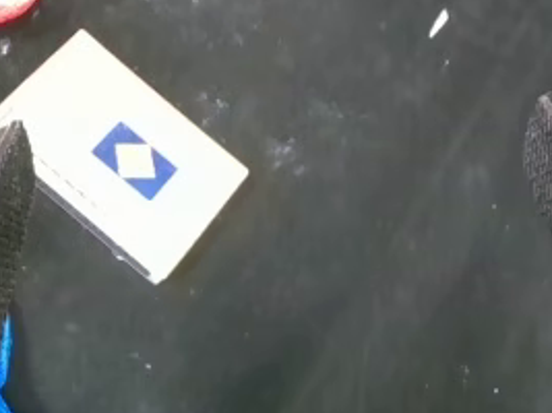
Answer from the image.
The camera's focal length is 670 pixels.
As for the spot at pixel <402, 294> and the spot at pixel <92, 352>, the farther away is the spot at pixel <402, 294>.
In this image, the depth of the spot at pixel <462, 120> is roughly 36.3 centimetres.
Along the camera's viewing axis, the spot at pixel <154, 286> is 28.3 centimetres out.
